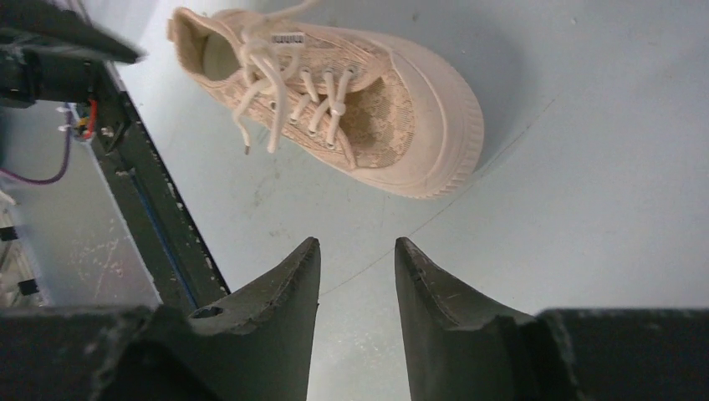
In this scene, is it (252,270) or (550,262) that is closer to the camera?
(550,262)

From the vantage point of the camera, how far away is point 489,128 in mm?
238

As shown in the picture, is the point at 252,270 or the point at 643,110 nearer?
the point at 643,110

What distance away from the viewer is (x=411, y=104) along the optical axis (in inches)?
8.36

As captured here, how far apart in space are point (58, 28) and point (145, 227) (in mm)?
363

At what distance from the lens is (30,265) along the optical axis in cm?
70.1

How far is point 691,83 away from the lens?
0.604ft

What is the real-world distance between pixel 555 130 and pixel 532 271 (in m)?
0.09

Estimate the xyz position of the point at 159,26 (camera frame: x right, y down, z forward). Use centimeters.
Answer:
(-22.5, -19.9, 40.5)

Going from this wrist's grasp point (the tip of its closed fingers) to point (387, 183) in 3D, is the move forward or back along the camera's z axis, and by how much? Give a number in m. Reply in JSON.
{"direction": "forward", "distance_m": 0.080}

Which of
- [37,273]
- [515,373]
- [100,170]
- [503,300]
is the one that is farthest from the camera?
[37,273]

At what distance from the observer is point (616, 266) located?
0.21 m

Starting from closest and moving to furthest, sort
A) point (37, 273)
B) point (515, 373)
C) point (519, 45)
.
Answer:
1. point (515, 373)
2. point (519, 45)
3. point (37, 273)

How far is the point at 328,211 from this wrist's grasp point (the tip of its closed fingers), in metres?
0.17

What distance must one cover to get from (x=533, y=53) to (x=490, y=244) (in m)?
0.12

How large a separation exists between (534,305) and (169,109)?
41.8 cm

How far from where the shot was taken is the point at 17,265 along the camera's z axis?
0.74 metres

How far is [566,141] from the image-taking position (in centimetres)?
21.6

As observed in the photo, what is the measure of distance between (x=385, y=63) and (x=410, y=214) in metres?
0.11

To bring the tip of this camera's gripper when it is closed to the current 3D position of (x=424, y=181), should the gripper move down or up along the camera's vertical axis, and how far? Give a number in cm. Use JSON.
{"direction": "up", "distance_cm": 2.9}

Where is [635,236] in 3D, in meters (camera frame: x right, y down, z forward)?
(0.160, 0.021, 0.204)

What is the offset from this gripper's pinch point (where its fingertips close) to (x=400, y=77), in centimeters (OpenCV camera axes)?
(2.7, -9.2, 6.4)

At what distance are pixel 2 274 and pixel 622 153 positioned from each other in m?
1.10

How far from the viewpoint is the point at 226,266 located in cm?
39.6

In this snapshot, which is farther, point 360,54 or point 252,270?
point 252,270

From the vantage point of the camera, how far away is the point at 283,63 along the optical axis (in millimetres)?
240

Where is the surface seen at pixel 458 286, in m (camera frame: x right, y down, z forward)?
(0.026, 0.022, 0.092)
